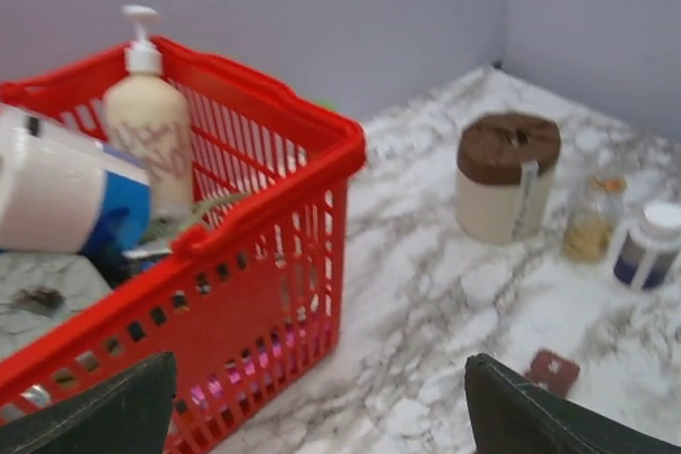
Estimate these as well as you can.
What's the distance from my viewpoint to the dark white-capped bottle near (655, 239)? About 489 mm from the camera.
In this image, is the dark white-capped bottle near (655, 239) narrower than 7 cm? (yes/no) Yes
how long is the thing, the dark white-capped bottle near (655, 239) I'd guess 90 mm.
